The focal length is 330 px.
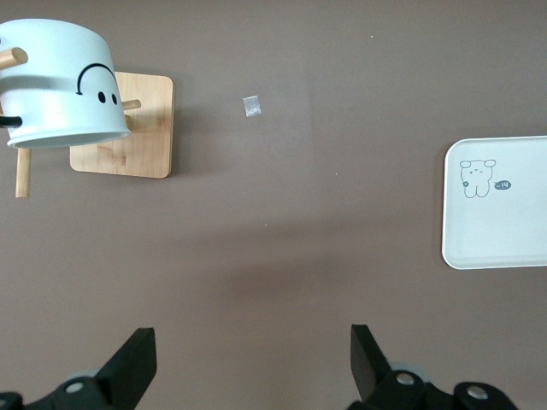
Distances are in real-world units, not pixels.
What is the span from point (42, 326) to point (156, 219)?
290mm

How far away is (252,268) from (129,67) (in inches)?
15.10

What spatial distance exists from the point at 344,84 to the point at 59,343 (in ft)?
2.199

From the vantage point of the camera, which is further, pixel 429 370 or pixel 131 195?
pixel 429 370

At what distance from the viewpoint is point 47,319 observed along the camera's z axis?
583mm

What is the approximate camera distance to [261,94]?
52.9cm

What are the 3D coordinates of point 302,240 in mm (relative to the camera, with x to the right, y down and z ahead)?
(44, 54, 563)

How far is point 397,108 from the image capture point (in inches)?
20.95

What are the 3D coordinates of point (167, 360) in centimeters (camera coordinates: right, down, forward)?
(-19.6, 27.5, 59.4)

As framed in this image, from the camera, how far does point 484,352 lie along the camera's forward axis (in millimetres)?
591

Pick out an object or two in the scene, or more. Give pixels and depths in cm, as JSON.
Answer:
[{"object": "small pale scrap", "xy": [253, 106], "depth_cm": 53.2}]

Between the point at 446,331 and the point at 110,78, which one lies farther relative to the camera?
the point at 446,331

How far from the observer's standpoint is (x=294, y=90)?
0.528 metres

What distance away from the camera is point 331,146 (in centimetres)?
54.1

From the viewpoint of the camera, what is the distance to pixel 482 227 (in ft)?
1.827

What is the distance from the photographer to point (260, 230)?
1.838ft

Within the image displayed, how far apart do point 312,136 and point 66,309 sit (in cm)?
52.5

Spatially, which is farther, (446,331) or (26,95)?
(446,331)
